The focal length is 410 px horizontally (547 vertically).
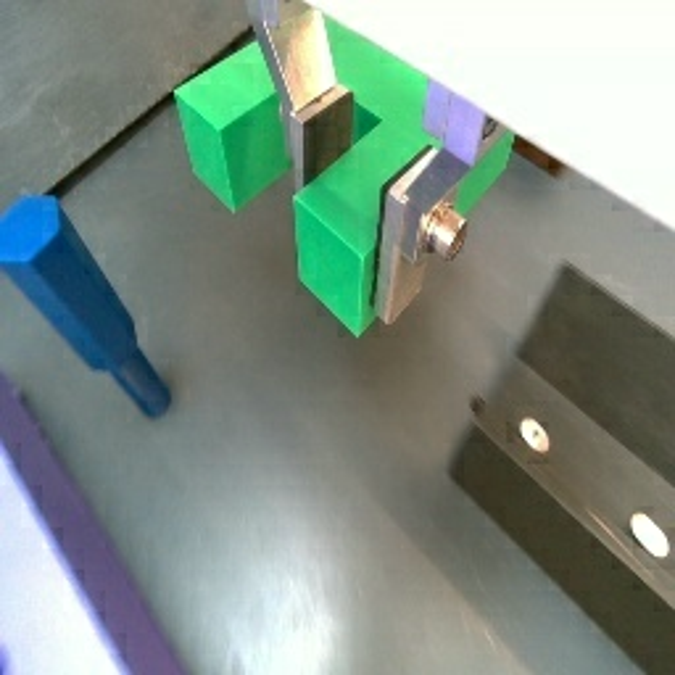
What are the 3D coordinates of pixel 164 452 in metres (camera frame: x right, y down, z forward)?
(-0.081, 0.041, 0.202)

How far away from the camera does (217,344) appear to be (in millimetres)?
224

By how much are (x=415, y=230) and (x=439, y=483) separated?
4.20 inches

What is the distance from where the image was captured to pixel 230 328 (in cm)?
22.8

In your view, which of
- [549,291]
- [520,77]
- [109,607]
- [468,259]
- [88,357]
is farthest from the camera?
[468,259]

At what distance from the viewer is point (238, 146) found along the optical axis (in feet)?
0.572

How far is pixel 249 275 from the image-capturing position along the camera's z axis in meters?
0.241

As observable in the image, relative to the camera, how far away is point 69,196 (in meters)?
0.275

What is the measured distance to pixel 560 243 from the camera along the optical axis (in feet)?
0.783

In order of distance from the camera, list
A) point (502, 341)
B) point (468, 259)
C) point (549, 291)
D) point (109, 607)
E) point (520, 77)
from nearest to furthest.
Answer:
1. point (520, 77)
2. point (109, 607)
3. point (549, 291)
4. point (502, 341)
5. point (468, 259)

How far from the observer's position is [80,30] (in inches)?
10.57

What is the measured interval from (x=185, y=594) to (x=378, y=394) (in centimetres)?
11.1

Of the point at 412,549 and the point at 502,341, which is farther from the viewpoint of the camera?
the point at 502,341

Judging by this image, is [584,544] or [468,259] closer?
[584,544]

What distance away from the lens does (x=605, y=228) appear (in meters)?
0.242

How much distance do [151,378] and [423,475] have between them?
13.1 centimetres

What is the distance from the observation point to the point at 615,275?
228 millimetres

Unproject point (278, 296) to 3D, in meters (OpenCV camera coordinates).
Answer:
(-0.029, -0.019, 0.234)

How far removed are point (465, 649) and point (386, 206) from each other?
135mm

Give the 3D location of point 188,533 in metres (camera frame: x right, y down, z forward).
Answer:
(-0.064, 0.066, 0.186)

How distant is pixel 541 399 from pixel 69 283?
0.655 feet

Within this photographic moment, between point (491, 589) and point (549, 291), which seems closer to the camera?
point (491, 589)

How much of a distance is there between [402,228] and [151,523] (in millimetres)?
152
